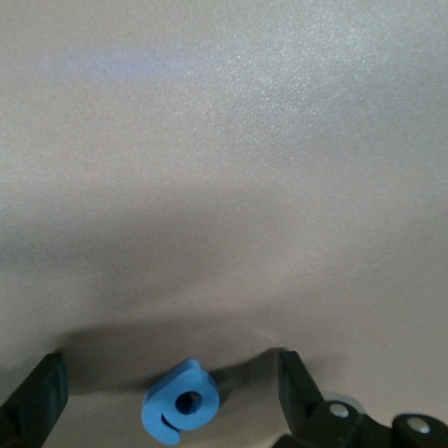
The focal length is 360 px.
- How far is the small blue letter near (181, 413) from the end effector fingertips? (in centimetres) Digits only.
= 2.6
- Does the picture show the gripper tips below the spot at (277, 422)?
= no
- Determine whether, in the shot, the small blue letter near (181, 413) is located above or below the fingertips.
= below
